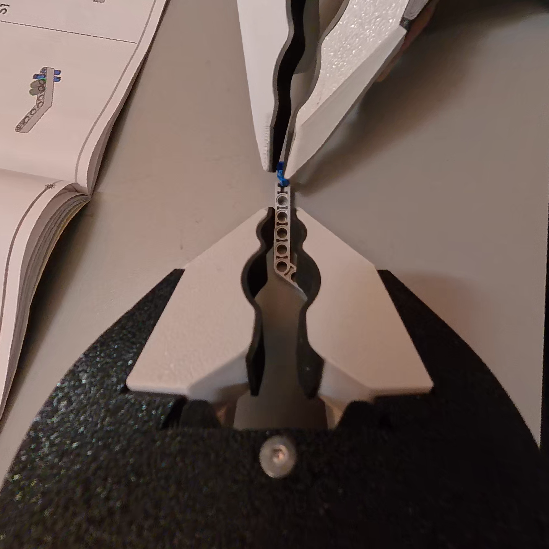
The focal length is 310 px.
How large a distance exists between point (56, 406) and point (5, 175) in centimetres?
13.4

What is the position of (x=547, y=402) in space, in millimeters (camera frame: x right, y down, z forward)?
(147, 68, 171)

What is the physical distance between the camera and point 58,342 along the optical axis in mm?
147

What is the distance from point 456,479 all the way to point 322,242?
7.3 centimetres

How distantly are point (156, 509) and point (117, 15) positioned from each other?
240 millimetres

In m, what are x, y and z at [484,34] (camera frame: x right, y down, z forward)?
(0.122, -0.140, 0.163)

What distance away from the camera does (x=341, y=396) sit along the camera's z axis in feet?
0.234

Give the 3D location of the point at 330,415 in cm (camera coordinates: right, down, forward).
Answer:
(2.3, 5.6, 13.1)

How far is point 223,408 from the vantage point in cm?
7.7

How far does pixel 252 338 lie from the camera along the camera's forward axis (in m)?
0.076

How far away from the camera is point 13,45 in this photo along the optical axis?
170 millimetres

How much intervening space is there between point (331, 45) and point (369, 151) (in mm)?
67

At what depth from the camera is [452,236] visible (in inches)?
5.78

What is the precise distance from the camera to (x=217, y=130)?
0.160 meters

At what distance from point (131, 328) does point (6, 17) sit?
23.1 centimetres

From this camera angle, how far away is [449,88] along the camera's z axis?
0.520ft

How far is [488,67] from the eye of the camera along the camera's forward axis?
0.160 metres

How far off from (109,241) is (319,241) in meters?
0.107
